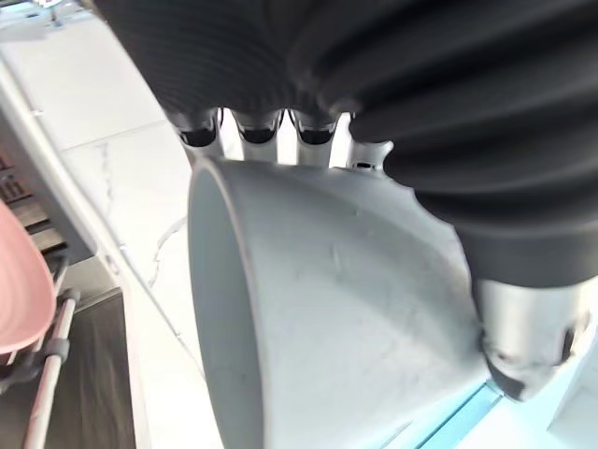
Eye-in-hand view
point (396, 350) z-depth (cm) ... 7.4
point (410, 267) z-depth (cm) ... 8.1
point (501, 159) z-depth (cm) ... 4.9
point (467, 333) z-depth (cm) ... 8.2
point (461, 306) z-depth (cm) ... 8.2
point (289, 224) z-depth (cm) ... 7.2
